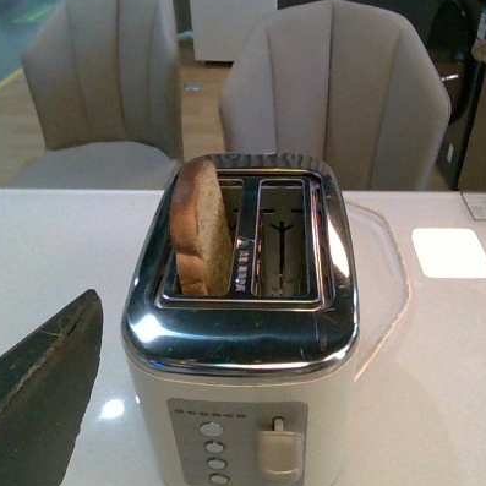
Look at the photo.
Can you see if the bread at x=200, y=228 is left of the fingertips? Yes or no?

Yes.

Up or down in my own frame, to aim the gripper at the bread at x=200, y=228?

Down.

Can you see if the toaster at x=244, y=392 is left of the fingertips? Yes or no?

Yes.

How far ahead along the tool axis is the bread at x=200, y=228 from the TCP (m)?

About 0.204 m.

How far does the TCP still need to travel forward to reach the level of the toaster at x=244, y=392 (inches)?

About 4.2 in.

